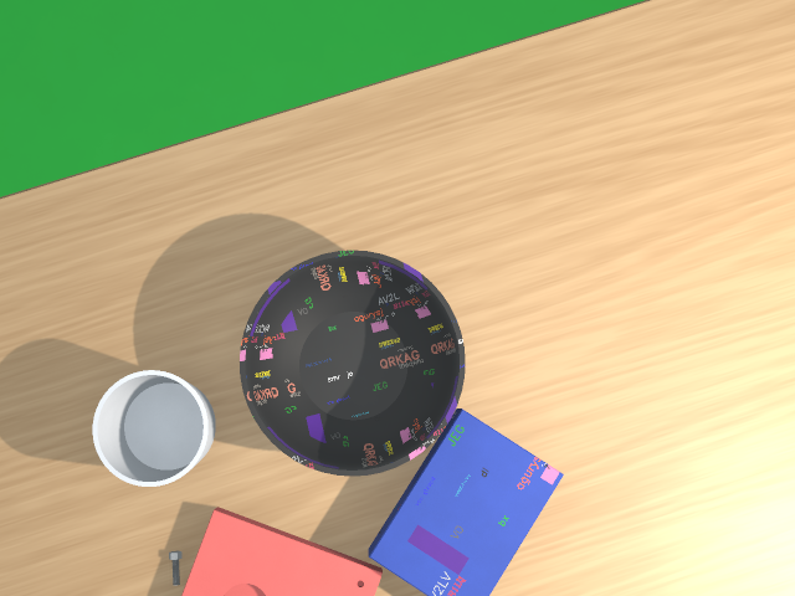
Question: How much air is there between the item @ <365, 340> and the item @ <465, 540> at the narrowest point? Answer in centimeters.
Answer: 0.8 centimetres

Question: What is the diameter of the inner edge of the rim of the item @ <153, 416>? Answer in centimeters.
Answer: 6.8 centimetres

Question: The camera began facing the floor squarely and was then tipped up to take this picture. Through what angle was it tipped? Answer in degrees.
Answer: 7 degrees

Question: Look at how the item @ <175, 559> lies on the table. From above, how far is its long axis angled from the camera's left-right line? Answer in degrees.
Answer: 86 degrees

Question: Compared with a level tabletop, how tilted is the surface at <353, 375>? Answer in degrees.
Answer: 0 degrees

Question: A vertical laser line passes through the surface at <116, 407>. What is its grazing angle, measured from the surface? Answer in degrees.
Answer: 4 degrees

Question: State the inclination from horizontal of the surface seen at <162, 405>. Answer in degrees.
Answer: 0 degrees

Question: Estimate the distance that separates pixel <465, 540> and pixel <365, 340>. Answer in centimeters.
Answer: 15.2 centimetres

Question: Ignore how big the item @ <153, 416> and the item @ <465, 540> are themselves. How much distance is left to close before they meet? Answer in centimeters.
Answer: 12.7 centimetres

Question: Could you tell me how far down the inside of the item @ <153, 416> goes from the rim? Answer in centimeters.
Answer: 5.4 centimetres

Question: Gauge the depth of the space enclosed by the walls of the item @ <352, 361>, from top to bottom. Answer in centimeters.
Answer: 5.9 centimetres

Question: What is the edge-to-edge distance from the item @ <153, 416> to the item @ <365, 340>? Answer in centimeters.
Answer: 2.7 centimetres

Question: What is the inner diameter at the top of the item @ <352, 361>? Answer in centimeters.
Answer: 13.8 centimetres

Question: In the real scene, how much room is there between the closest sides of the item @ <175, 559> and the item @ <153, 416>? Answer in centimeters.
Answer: 5.2 centimetres

